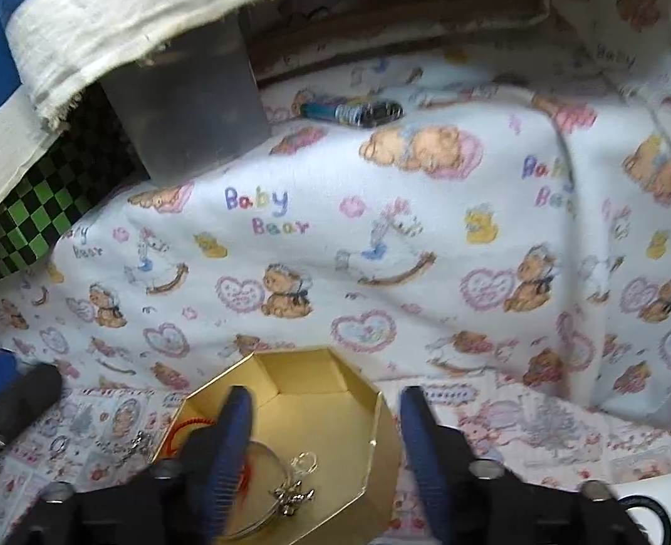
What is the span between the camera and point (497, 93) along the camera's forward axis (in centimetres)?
14.8

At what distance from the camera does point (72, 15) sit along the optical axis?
8.4cm

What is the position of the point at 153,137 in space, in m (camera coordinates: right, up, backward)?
(-0.095, 0.072, -0.176)

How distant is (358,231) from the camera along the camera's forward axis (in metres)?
0.165

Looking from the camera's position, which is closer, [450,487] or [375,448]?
[450,487]

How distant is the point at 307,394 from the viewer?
0.226 meters

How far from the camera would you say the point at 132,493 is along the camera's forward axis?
0.218ft

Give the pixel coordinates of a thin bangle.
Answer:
(252, 528)

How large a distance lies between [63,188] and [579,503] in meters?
0.300

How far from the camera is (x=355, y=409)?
20.6 cm

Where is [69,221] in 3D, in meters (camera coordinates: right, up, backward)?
(-0.178, 0.037, -0.212)

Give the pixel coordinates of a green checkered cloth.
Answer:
(32, 225)

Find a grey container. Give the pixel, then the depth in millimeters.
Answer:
(190, 105), 169 millimeters

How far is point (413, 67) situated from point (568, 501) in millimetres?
238

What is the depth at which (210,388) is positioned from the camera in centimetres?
20.8

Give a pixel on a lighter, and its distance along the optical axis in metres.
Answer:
[352, 112], 0.166 metres

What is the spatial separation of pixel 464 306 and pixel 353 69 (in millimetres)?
163

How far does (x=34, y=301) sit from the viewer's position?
235 millimetres

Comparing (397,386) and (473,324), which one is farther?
(397,386)

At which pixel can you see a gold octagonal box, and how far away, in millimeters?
(327, 372), 213 millimeters

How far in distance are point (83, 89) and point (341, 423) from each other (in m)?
0.199

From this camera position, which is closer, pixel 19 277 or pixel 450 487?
pixel 450 487

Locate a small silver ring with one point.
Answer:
(304,462)
